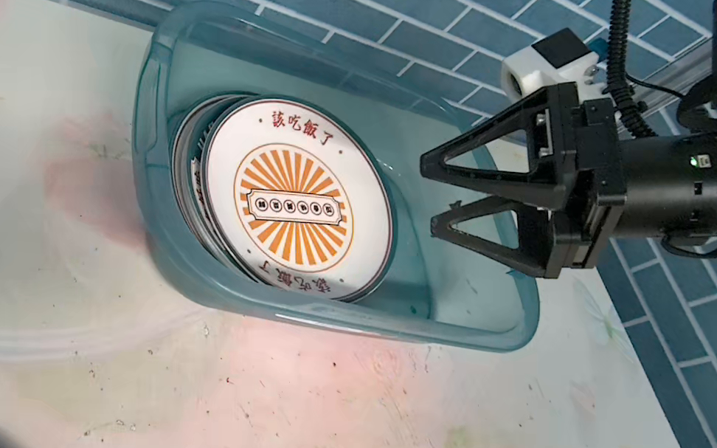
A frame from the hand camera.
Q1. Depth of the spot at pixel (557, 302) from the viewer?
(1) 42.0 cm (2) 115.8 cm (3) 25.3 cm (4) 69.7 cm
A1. 4

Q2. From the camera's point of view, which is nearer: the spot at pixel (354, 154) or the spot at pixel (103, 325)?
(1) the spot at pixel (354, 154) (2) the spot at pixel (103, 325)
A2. 2

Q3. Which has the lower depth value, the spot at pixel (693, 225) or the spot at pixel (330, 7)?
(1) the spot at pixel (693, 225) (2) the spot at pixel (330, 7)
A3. 1

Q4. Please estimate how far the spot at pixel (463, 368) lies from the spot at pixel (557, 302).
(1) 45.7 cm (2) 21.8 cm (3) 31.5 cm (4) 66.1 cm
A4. 2

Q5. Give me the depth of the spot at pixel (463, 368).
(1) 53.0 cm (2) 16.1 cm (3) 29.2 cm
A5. 1

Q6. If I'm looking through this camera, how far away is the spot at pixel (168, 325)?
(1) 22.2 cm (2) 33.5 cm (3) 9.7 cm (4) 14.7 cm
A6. 2

